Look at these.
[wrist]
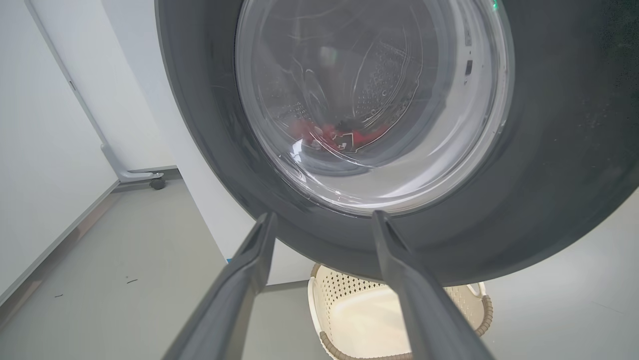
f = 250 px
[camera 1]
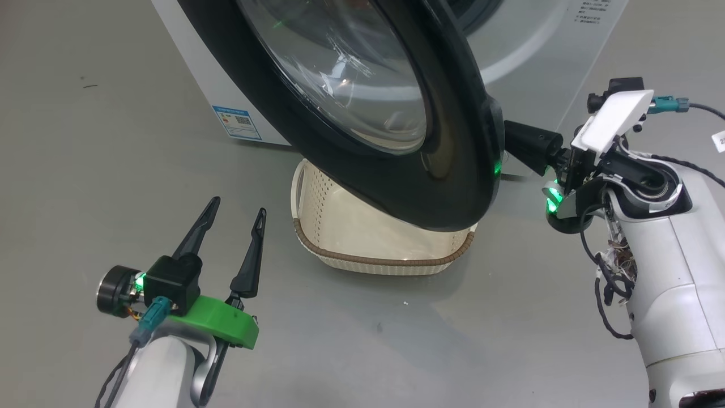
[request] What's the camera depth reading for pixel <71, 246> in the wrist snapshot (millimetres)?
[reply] roughly 734 mm
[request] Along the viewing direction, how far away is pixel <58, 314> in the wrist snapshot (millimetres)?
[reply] roughly 545 mm
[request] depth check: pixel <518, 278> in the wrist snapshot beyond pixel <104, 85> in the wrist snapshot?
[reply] nope
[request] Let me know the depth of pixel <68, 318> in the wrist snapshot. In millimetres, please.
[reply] roughly 533 mm
